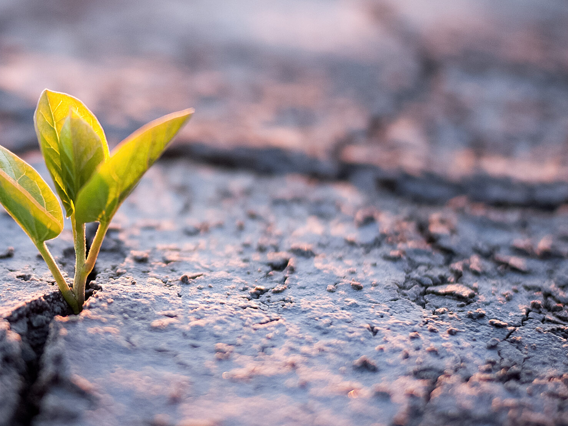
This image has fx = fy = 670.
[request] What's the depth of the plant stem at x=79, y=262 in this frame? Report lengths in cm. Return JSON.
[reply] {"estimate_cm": 15.3}
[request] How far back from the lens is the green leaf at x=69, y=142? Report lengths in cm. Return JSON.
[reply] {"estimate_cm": 14.3}
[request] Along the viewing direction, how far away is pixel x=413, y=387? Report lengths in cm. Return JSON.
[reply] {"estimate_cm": 14.6}
